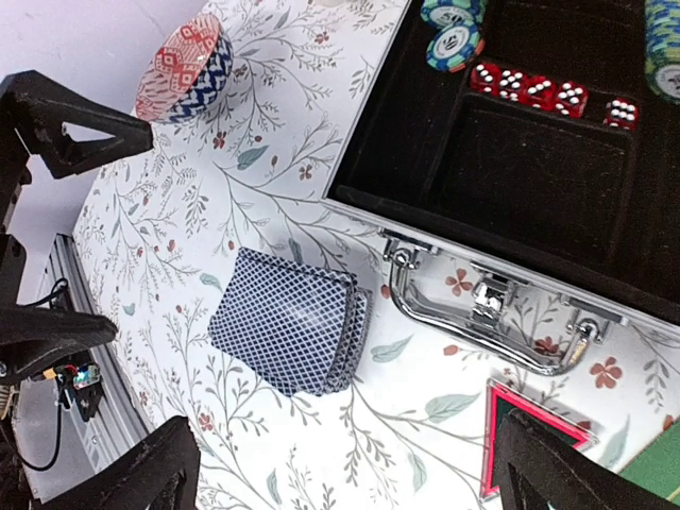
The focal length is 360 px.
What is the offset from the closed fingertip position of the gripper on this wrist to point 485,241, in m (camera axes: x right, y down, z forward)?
(0.059, -0.057, 0.053)

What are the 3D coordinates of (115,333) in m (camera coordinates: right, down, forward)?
(-0.081, 0.029, 0.111)

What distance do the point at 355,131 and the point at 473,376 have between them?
14.7cm

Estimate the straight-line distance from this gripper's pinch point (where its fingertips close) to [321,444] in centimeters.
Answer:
12.8

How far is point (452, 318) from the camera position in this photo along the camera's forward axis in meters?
0.177

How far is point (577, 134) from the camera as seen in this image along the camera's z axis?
6.21 inches

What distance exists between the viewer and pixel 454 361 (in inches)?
7.01

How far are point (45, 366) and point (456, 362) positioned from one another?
0.194 metres

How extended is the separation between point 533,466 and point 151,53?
2.006ft

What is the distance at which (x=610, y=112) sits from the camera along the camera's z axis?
140 millimetres

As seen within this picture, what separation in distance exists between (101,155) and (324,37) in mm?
204

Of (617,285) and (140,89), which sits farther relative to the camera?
(140,89)

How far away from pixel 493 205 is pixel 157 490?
185 millimetres

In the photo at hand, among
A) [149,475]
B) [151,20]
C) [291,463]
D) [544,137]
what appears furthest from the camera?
[151,20]

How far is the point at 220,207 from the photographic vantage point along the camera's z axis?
0.281m

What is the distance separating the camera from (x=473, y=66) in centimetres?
18.0

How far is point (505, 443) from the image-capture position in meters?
0.087

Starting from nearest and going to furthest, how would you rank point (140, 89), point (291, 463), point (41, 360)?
point (41, 360)
point (291, 463)
point (140, 89)

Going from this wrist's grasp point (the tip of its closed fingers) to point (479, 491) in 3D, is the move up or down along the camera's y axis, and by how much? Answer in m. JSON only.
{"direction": "down", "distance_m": 0.074}

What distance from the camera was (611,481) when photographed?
0.050 metres

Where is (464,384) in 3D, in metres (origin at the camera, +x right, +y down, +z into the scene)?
(0.064, 0.068, 0.173)

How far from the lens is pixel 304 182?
0.806 feet

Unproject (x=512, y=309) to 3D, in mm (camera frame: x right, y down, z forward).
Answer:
(87, 29, 169)

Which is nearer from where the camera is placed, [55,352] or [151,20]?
[55,352]

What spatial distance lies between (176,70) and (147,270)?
0.682 ft

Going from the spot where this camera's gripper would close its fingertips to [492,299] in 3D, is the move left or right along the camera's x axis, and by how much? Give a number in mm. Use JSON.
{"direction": "right", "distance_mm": 66}

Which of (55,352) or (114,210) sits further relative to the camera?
(114,210)
